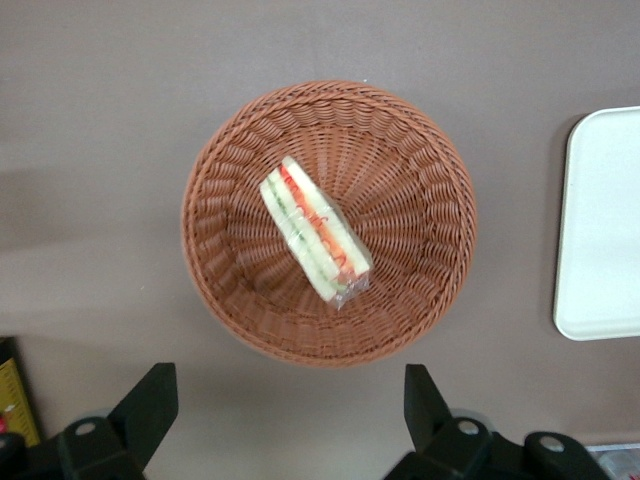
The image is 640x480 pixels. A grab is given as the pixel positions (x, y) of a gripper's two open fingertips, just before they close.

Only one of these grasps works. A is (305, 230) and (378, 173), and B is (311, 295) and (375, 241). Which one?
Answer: B

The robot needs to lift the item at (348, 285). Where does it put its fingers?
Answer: [[293, 280], [364, 221]]

